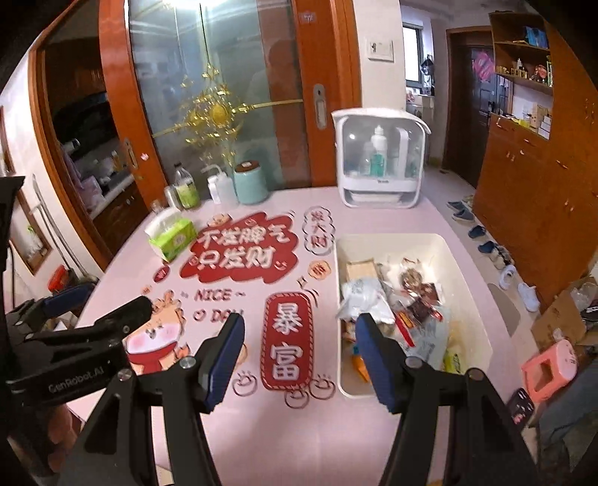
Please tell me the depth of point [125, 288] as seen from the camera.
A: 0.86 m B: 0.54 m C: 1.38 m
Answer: B: 0.54 m
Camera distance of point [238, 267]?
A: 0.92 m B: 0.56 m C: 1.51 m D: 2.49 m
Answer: B: 0.56 m
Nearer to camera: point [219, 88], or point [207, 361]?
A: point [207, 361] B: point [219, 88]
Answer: A: point [207, 361]
